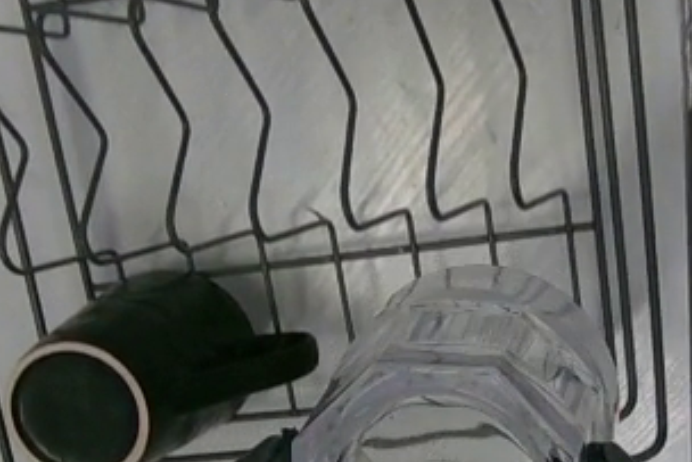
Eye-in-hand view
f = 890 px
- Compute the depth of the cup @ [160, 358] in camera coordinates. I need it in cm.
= 29.7
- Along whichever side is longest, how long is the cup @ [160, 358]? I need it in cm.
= 9.5
